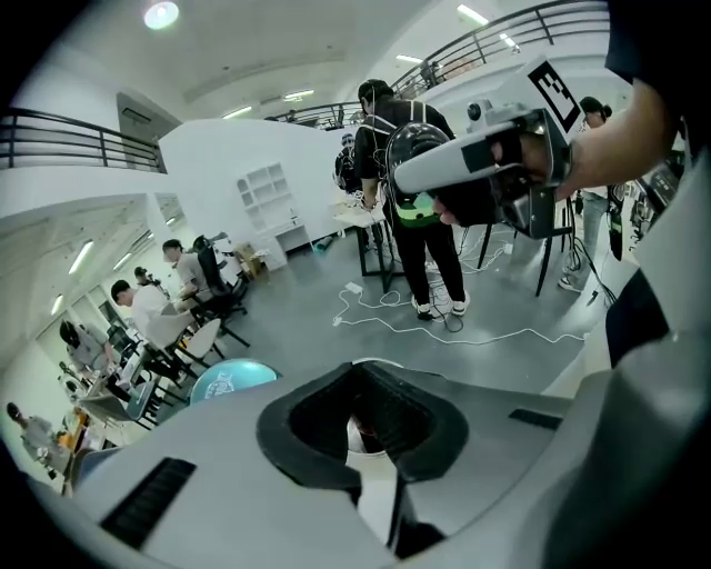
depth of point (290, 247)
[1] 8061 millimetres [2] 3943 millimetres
2
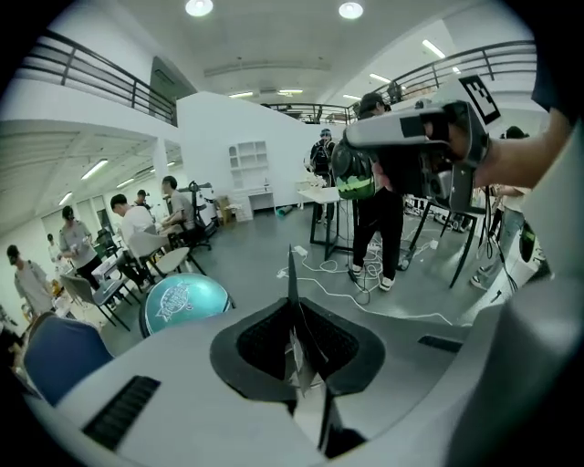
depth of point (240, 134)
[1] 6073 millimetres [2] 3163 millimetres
2
